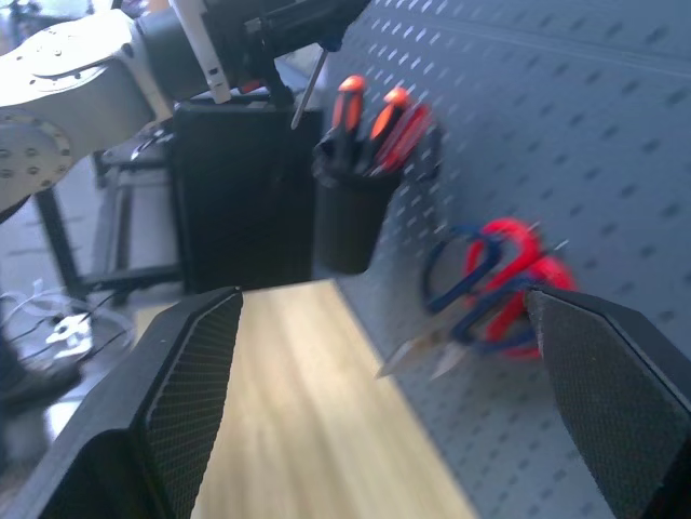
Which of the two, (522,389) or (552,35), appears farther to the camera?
(522,389)

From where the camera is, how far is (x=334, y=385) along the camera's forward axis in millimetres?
492

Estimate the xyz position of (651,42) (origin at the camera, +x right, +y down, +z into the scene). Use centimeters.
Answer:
(14.8, -10.3, 20.2)

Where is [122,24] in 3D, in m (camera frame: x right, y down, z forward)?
(-0.112, -0.120, 0.216)

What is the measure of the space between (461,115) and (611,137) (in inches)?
4.92

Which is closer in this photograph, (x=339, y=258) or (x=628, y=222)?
(x=628, y=222)

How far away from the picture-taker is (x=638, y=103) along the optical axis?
0.210 meters

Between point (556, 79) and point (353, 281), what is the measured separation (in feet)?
1.299

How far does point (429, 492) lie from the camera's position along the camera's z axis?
391mm

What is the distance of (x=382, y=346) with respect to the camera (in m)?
0.539

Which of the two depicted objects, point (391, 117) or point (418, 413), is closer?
point (391, 117)

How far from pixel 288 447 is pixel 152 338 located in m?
0.390

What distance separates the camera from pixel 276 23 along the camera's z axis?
23.0 centimetres

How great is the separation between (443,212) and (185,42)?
238 millimetres

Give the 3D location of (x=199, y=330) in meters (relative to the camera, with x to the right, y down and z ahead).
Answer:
(-0.026, 0.013, 0.077)

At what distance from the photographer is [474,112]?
0.317 m

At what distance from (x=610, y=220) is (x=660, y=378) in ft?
0.653

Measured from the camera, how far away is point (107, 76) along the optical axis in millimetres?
212

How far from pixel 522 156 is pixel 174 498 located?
281 millimetres

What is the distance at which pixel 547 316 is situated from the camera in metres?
0.096

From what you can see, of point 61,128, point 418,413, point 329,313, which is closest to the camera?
point 61,128

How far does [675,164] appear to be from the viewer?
0.653 feet

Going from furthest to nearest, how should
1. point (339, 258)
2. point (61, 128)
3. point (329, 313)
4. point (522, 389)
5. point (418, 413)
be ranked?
point (329, 313) → point (418, 413) → point (339, 258) → point (522, 389) → point (61, 128)
